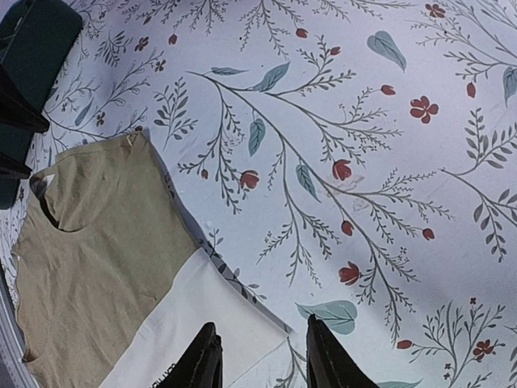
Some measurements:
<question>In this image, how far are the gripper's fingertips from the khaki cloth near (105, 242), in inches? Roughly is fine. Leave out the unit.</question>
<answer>6</answer>
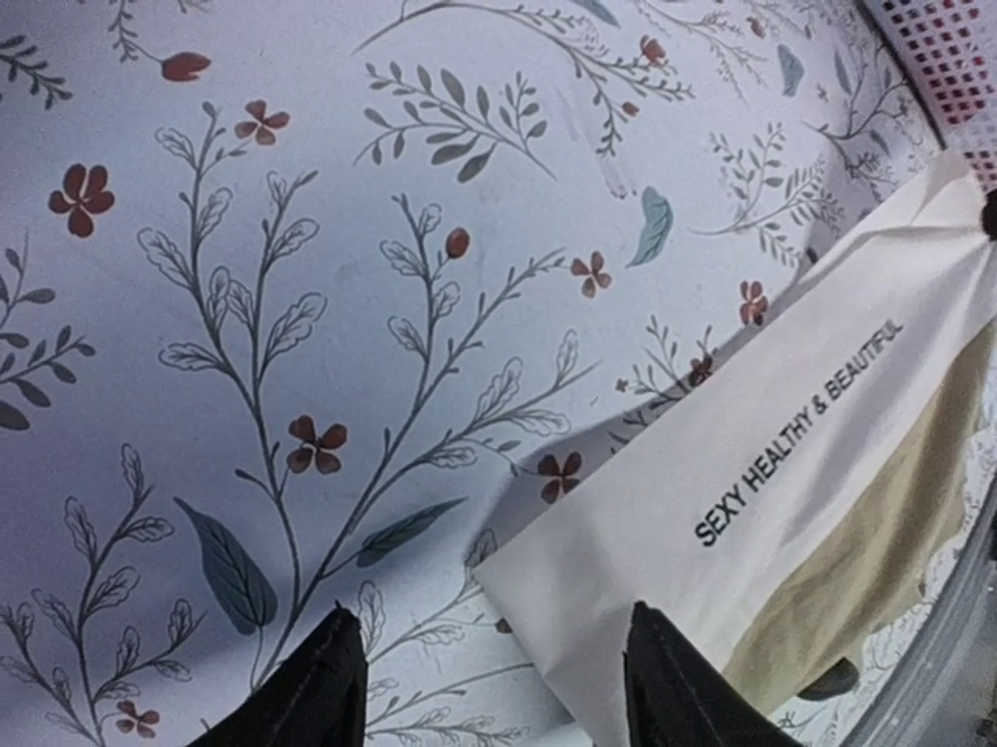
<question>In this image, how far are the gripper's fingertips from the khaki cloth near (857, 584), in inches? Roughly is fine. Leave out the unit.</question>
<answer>6</answer>
